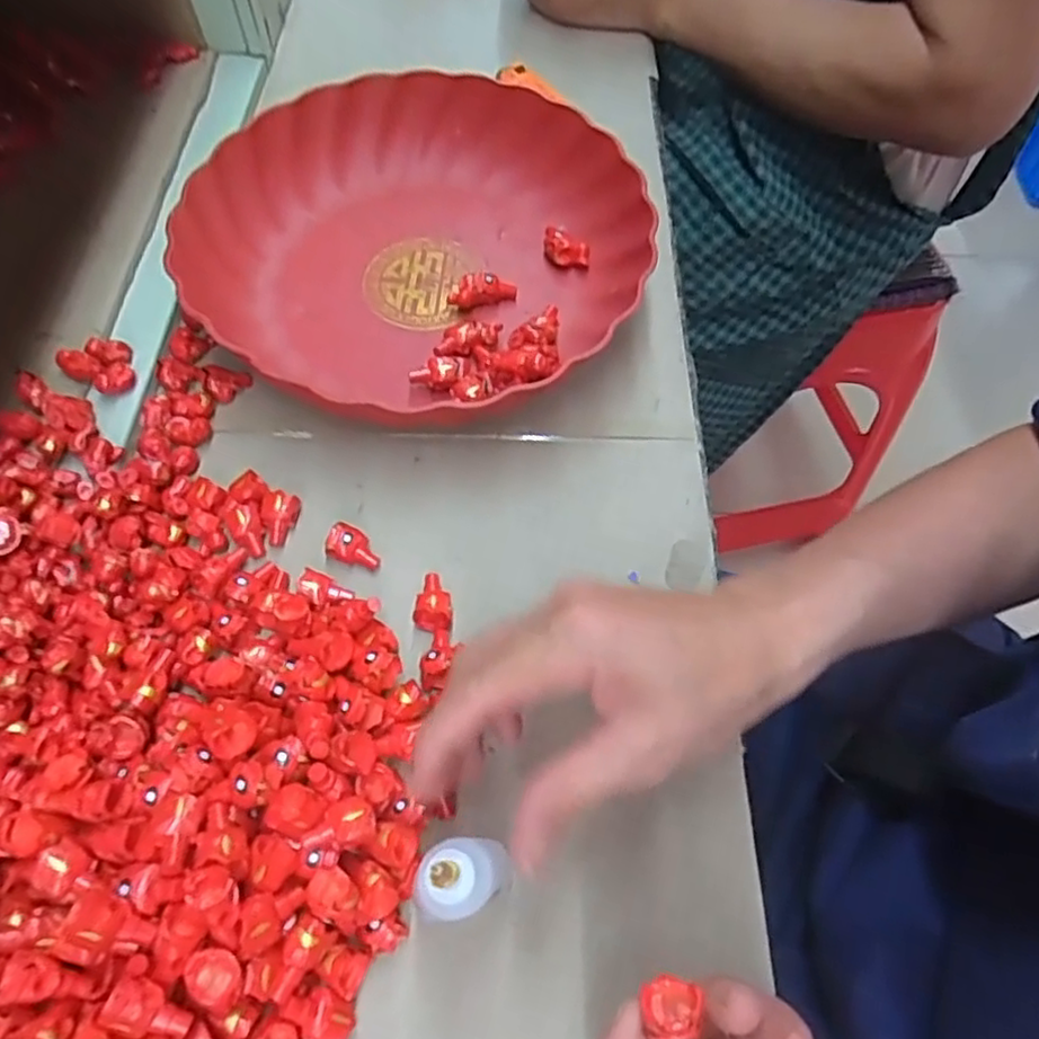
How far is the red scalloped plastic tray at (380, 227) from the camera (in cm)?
41.3
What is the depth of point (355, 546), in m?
0.338
